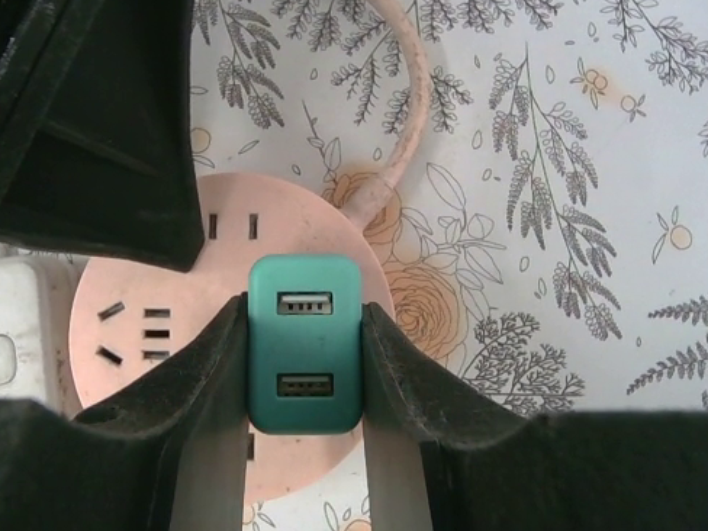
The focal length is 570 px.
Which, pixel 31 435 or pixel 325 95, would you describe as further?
pixel 325 95

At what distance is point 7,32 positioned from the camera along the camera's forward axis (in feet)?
0.289

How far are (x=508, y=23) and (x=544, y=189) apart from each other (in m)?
0.064

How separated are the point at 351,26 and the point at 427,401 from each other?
165 mm

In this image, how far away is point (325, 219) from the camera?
0.176 m

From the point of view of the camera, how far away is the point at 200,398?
82 millimetres

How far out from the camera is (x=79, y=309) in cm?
16.9

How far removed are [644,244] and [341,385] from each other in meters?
0.142

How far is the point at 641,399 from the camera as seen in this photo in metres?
0.211

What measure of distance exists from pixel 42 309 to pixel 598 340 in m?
0.187

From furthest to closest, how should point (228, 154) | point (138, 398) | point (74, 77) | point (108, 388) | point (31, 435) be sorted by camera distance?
point (228, 154), point (108, 388), point (74, 77), point (138, 398), point (31, 435)

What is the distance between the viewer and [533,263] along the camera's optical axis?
0.210 m

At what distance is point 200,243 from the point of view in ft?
0.540

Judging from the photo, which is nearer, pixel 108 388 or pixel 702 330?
pixel 108 388

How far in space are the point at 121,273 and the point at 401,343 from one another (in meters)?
0.101

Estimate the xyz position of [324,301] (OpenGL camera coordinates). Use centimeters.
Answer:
(-0.7, -0.8, -13.0)

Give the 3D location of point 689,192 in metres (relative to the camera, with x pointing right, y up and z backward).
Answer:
(0.123, 0.027, -0.215)

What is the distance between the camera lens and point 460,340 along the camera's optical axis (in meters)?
0.207

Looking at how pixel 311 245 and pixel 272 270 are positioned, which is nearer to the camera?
pixel 272 270

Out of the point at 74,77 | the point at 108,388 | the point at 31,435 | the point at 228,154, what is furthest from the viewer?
the point at 228,154

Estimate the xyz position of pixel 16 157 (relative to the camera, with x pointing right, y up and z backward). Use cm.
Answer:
(-5.7, 1.8, -9.2)

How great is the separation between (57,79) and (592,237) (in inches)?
7.20

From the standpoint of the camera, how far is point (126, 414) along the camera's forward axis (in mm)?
74
